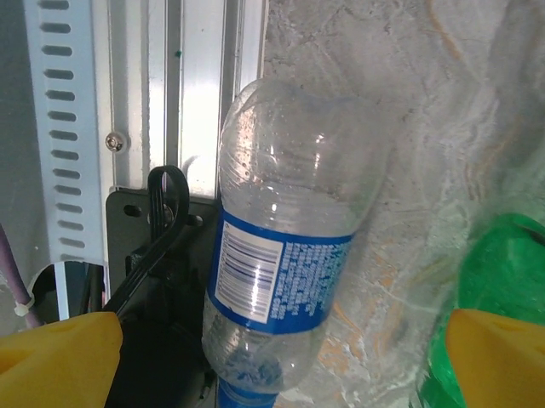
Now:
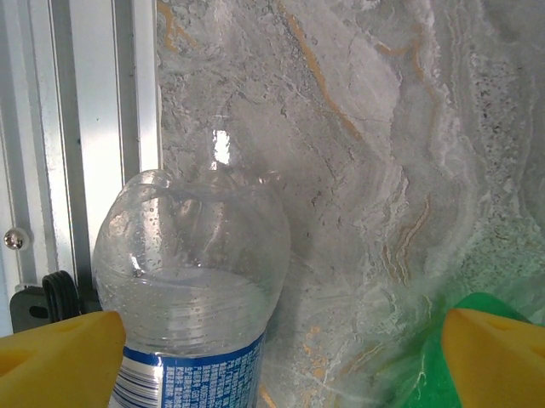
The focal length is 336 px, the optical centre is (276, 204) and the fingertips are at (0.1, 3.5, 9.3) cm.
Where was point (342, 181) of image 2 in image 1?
[435, 99]
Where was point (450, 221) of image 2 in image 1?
[534, 143]
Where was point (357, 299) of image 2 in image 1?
[433, 214]
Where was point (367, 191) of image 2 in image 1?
[457, 111]
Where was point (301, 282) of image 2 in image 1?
[382, 195]
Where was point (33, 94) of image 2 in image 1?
[143, 2]
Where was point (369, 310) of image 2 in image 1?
[442, 225]
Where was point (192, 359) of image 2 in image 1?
[307, 237]
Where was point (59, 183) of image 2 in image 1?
[158, 91]
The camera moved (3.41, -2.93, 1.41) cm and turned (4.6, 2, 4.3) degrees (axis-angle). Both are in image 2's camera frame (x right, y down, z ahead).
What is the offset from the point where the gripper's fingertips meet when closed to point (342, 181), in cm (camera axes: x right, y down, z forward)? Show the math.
Same point in image 1: (435, 99)
Lens distortion: small
With the camera's turn undone = (435, 99) rotated by (-4.6, -2, -4.3) degrees = (411, 119)
Parallax in x = 411 − 342 = 69 px
Pixels from centre = 411 − 276 = 135 px
Depth = (focal length × move right − pixels from centre × move ahead) ÷ parallax = (336 × 3.41 − 135 × 1.41) ÷ 69 = (1145.76 − 190.35) ÷ 69 = 955.41 ÷ 69 = 13.8 cm
Right of the camera = (x − centre x) × depth ÷ focal length = (342 − 276) × 13.8 ÷ 336 = 2.7 cm
Down from the camera = (y − centre y) × depth ÷ focal length = (181 − 204) × 13.8 ÷ 336 = -0.9 cm
From the fingertips = (right, down, depth) − fingertips = (2.7, -0.9, 13.8) − (0.1, 3.5, 9.3) = (2.6, -4.4, 4.5) cm
Would closing now pinch that exact spot? no
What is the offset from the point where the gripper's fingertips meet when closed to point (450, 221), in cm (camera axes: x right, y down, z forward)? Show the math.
Same point in image 1: (534, 143)
Lens distortion: small
With the camera's turn undone = (534, 143) rotated by (-4.6, -2, -4.3) degrees = (509, 154)
Parallax in y = 154 − 221 = -67 px
Pixels from centre = 154 − 204 = -50 px
Depth = (focal length × move down − pixels from centre × move ahead) ÷ parallax = (336 × (-2.93) − (-50) × 1.41) ÷ (-67) = (-984.48 − (-70.5)) ÷ (-67) = -913.98 ÷ (-67) = 13.6 cm
Right of the camera = (x − centre x) × depth ÷ focal length = (450 − 276) × 13.6 ÷ 336 = 7.0 cm
Down from the camera = (y − centre y) × depth ÷ focal length = (221 − 204) × 13.6 ÷ 336 = 0.7 cm
From the fingertips = (right, down, depth) − fingertips = (7.0, 0.7, 13.6) − (0.1, 3.5, 9.3) = (6.9, -2.8, 4.3) cm
Would closing now pinch that exact spot? no
